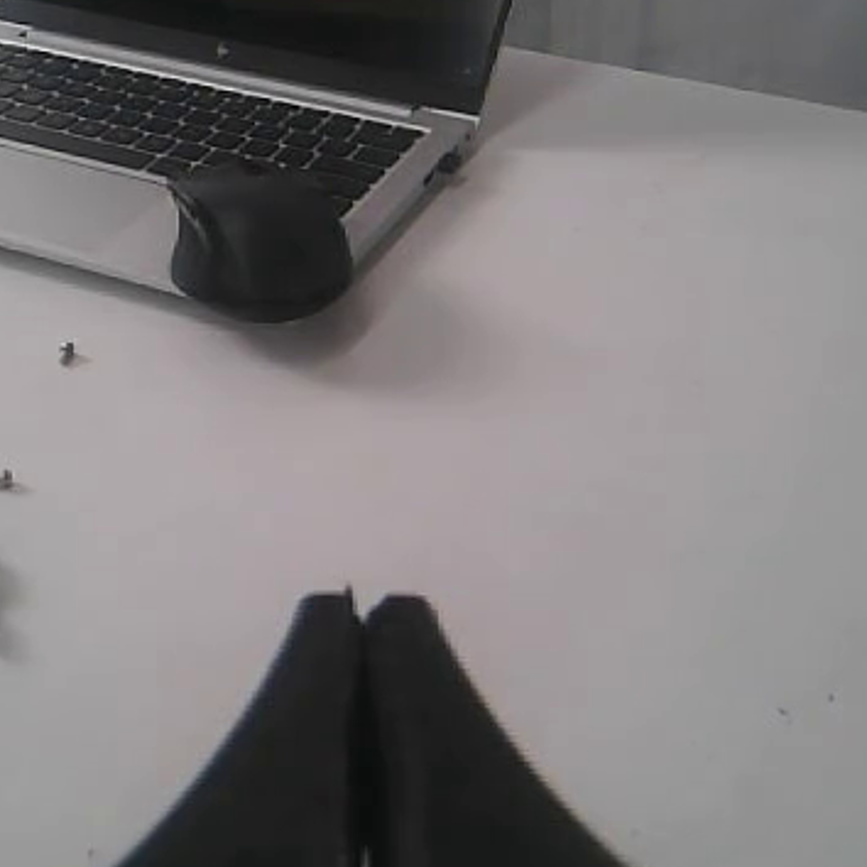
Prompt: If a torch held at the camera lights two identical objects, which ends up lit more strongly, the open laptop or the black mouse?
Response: The black mouse

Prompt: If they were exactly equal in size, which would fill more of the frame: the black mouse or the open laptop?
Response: The black mouse

